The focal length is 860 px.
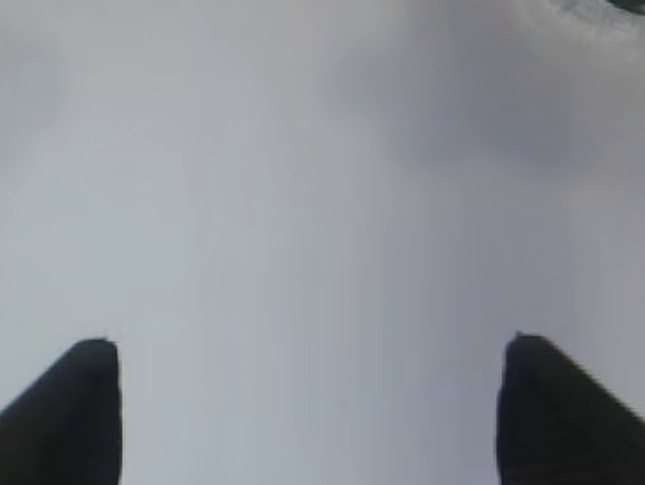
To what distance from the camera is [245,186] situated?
12.33 inches

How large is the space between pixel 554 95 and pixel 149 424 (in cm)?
19.2

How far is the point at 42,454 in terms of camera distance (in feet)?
0.295

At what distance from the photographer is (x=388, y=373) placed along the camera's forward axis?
31.9 centimetres

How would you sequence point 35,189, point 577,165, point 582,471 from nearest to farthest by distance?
point 582,471
point 35,189
point 577,165

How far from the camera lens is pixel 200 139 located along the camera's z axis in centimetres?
31.1

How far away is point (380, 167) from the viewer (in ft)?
1.046

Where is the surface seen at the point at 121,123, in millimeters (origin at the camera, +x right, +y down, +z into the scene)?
(-73, -43, 308)

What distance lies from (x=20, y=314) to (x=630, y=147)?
23.3cm

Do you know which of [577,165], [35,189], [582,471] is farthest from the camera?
[577,165]

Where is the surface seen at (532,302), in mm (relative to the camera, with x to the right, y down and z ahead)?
(78, 22, 325)

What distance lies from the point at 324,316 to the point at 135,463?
0.084m

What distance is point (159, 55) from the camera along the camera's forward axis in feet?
1.016

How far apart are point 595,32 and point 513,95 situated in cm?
4.1

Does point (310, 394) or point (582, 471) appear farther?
point (310, 394)

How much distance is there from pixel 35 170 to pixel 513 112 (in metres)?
0.177

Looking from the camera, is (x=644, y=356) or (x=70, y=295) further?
(x=644, y=356)

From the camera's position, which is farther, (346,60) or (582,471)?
(346,60)

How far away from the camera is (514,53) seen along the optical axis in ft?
1.066

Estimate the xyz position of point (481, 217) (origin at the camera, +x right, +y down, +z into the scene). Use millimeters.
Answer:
(59, -9, 323)

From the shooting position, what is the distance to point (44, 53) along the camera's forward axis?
0.305m

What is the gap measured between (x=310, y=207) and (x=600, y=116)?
11.6 centimetres

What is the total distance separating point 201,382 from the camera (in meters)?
0.312
